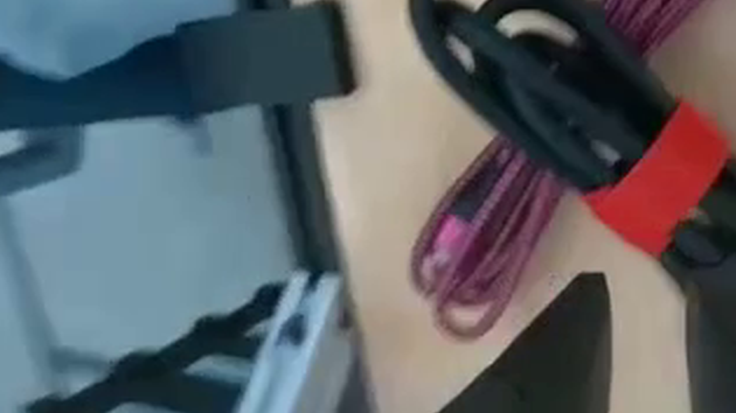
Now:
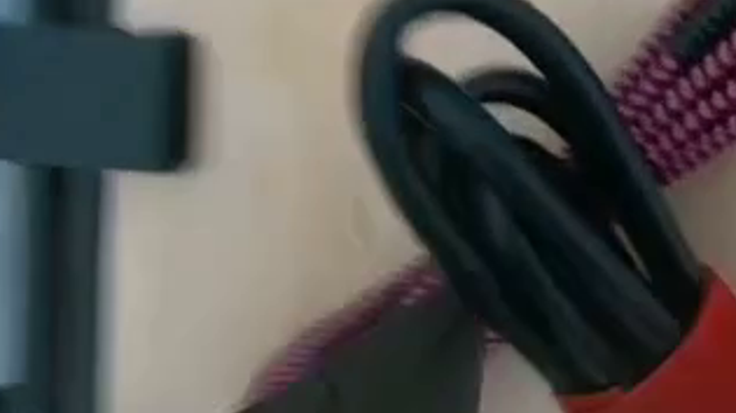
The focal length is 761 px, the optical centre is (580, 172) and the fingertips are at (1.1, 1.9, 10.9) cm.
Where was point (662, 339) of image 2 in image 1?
[634, 154]
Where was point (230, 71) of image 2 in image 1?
[366, 18]
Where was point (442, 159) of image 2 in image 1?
[483, 65]
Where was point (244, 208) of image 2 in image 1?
[396, 109]
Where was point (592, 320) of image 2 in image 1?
[593, 150]
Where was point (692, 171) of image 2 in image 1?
[669, 25]
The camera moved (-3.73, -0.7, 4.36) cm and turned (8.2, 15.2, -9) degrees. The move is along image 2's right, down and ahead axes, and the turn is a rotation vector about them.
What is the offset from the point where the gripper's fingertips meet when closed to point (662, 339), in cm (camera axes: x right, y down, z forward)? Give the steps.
In image 1: (634, 154)
Lens distortion: small
Without the rotation = (634, 154) rotated by (-8.2, -15.2, 9) degrees = (424, 257)
Parallax in x = 424 - 662 = -238 px
Pixels from centre = 424 - 580 = -156 px
Depth = (focal length * move right - pixels from centre * move ahead) / parallax = (761 * (-3.73) - (-156) * 4.36) / (-238) = (-2838.53 - (-680.16)) / (-238) = -2158.37 / (-238) = 9.1 cm
Right of the camera = (x - centre x) * depth / focal length = (662 - 580) * 9.1 / 761 = 1.0 cm
Down from the camera = (y - centre y) * depth / focal length = (339 - 172) * 9.1 / 761 = 2.0 cm
From the fingertips = (right, down, depth) - fingertips = (1.0, 2.0, 9.1) - (1.1, 1.9, 10.9) = (-0.1, 0.1, -1.8) cm
Between the fingers? yes
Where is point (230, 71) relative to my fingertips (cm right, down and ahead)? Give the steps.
In image 1: (366, 18)
Lens distortion: small
Without the rotation = (366, 18) rotated by (-8.2, -15.2, 9) degrees = (155, 67)
Parallax in x = 155 - 230 = -75 px
Pixels from centre = 155 - 580 = -425 px
Depth = (focal length * move right - pixels from centre * move ahead) / parallax = (761 * (-3.73) - (-425) * 4.36) / (-75) = (-2838.53 - (-1853)) / (-75) = -985.53 / (-75) = 13.1 cm
Right of the camera = (x - centre x) * depth / focal length = (230 - 580) * 13.1 / 761 = -6.0 cm
Down from the camera = (y - centre y) * depth / focal length = (71 - 172) * 13.1 / 761 = -1.7 cm
From the fingertips = (right, down, depth) - fingertips = (-6.0, -1.7, 13.1) - (1.1, 1.9, 10.9) = (-7.1, -3.6, 2.2) cm
Between the fingers? no
